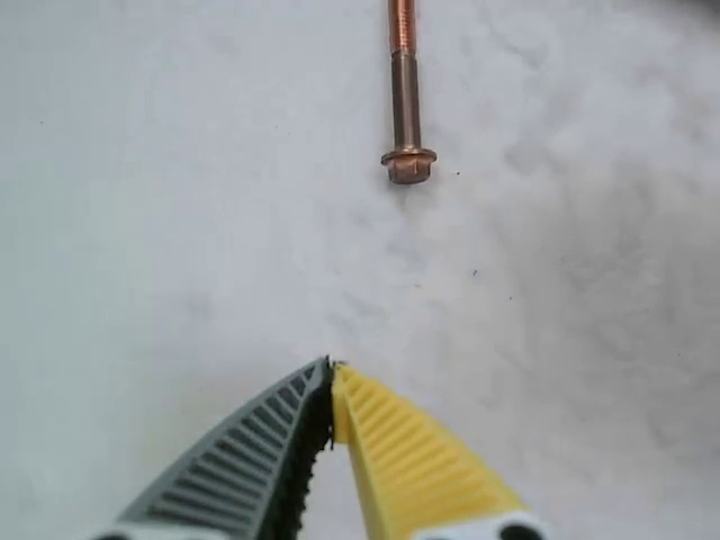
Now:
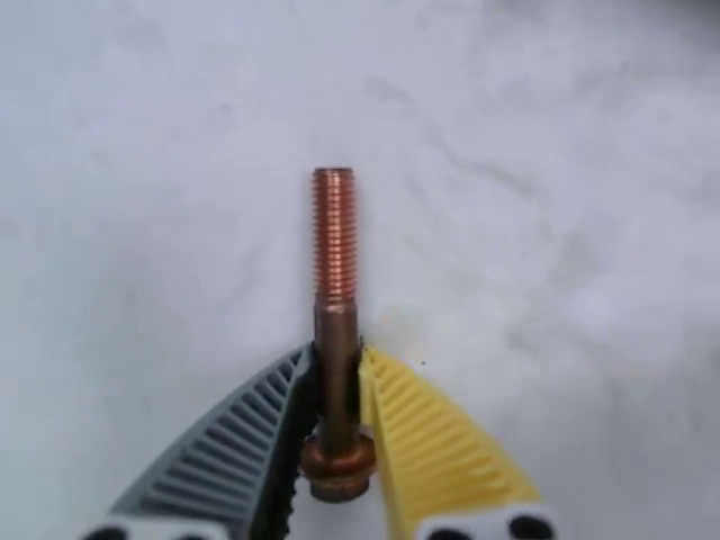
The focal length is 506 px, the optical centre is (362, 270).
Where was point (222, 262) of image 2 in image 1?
[334, 81]
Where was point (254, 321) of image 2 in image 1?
[343, 122]
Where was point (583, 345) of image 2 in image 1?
[545, 161]
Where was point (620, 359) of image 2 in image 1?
[567, 173]
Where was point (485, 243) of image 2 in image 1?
[495, 85]
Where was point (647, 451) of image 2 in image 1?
[577, 244]
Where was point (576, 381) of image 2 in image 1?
[537, 186]
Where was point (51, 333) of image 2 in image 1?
[217, 115]
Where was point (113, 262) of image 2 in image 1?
[269, 74]
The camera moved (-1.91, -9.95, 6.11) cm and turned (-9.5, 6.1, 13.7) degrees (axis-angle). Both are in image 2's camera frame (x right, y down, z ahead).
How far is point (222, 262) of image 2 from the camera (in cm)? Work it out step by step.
In image 1: (334, 81)
Lens distortion: small
Without the rotation = (334, 81) rotated by (9.5, -6.1, -13.7) degrees = (216, -5)
Shift in y = -5 - 262 = -267 px
Pixels from centre = -5 - 270 = -275 px
Depth = (focal length * move down - pixels from centre * move ahead) / shift = (506 * (-9.95) - (-275) * 6.11) / (-267) = (-5034.7 - (-1680.25)) / (-267) = -3354.45 / (-267) = 12.6 cm
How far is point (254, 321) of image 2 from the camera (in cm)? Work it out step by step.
In image 1: (343, 122)
Lens distortion: small
Without the rotation = (343, 122) rotated by (9.5, -6.1, -13.7) degrees = (238, 40)
Shift in y = 40 - 321 = -281 px
Pixels from centre = 40 - 270 = -230 px
Depth = (focal length * move down - pixels from centre * move ahead) / shift = (506 * (-9.95) - (-230) * 6.11) / (-281) = (-5034.7 - (-1405.3)) / (-281) = -3629.4 / (-281) = 12.9 cm
